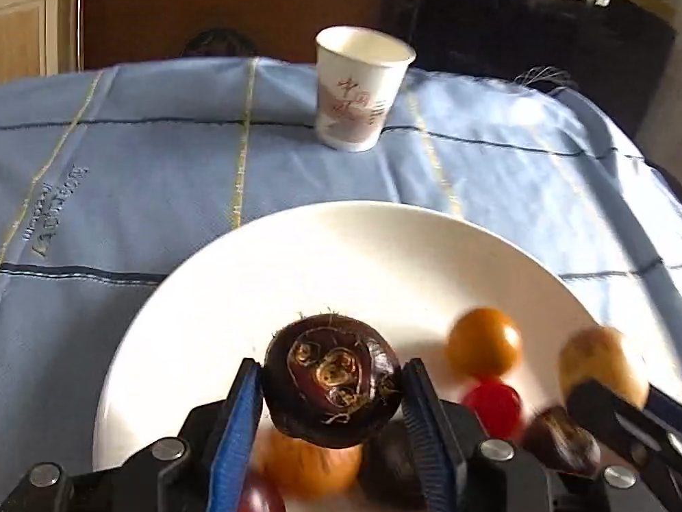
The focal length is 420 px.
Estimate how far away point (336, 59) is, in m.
0.27
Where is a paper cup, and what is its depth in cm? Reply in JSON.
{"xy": [361, 96], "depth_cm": 28.8}
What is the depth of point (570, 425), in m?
0.17
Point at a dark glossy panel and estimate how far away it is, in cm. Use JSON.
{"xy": [529, 21], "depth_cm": 93.4}
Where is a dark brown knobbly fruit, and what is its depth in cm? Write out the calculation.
Location: (334, 388)
Opposite edges: (260, 384), (399, 378)
Span in pixels = sqrt((399 - 260)**2 + (384 - 378)**2) = 139 px
Physical span ~ 3.9 cm
Distance from the camera = focal length * physical span / span in pixels = 420 * 3.9 / 139 = 11.8 cm
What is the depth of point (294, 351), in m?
0.12
